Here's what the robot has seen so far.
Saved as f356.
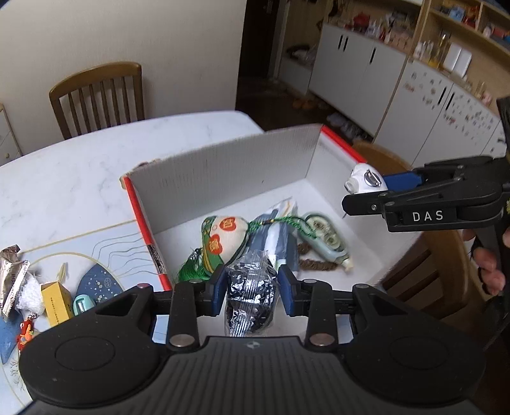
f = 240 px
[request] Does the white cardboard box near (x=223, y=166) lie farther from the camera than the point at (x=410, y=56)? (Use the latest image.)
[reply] Nope.
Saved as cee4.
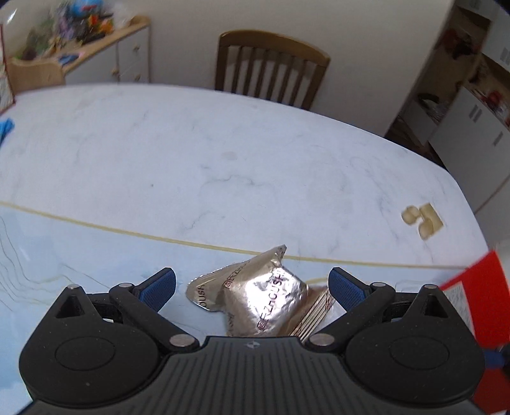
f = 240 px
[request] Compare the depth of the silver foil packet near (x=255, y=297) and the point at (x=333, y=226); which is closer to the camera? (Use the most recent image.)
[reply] The silver foil packet near (x=255, y=297).
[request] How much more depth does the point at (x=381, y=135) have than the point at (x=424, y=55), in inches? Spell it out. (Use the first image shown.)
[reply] Twenty-four inches.
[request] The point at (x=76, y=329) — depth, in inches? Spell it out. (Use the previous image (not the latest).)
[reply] Two inches.
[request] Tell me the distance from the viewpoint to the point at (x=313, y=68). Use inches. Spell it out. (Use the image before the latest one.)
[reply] Eighty-four inches.
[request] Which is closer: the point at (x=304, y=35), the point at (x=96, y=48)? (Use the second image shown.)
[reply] The point at (x=96, y=48).
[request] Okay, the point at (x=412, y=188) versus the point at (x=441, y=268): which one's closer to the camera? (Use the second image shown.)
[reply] The point at (x=441, y=268).
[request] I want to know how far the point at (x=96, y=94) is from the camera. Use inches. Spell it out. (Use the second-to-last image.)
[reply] Thirty-three inches.
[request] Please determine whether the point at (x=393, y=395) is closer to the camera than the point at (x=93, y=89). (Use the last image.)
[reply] Yep.
